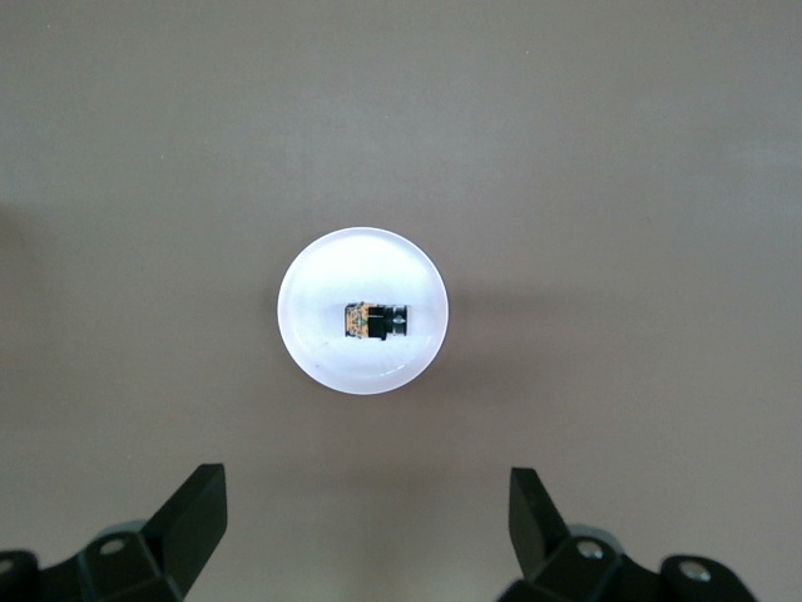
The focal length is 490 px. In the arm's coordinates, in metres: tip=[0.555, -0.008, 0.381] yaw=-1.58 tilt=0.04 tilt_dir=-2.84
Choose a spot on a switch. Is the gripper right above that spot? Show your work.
Switch: pixel (374, 322)
Spot straight below the gripper: (386, 307)
Gap right in the image: about -0.014 m
Gap up in the image: about -0.015 m
Image right, in the arm's axes = (cos(yaw), sin(yaw)) = (cos(-1.58), sin(-1.58)) = (-0.009, -1.000)
Image up, in the arm's axes = (-sin(yaw), cos(yaw)) = (1.000, -0.009)
Move = gap right * image right + gap up * image up = -0.014 * (-0.009, -1.000) + (-0.015) * (1.000, -0.009) = (-0.015, 0.014) m
New position = tip + move = (0.555, -0.008) + (-0.015, 0.014) = (0.540, 0.006) m
Distance to move = sqrt((-0.015)^2 + 0.014^2) = 0.021 m
Lined up (within 0.02 m)? 0.021 >= 0.02, so no
